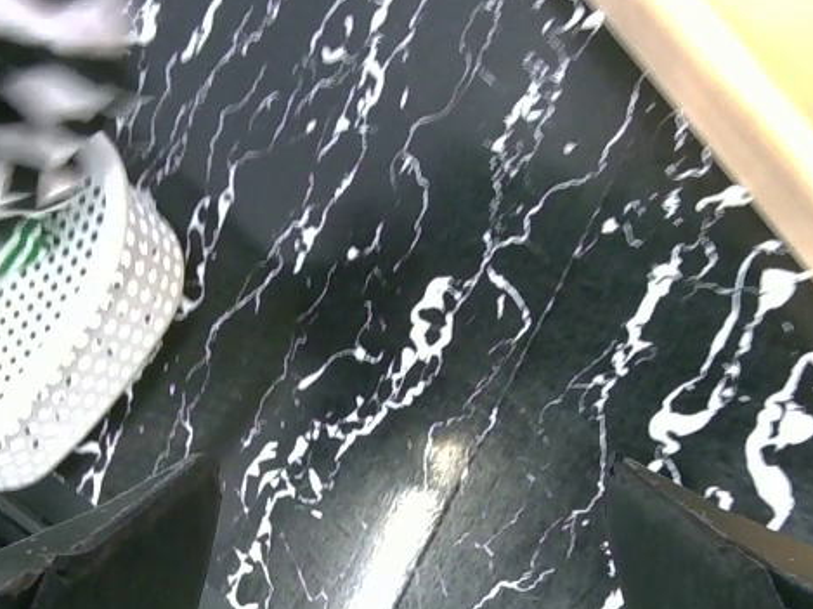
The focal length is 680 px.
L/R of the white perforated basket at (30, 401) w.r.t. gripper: left
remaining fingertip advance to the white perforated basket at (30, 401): 11.9 cm
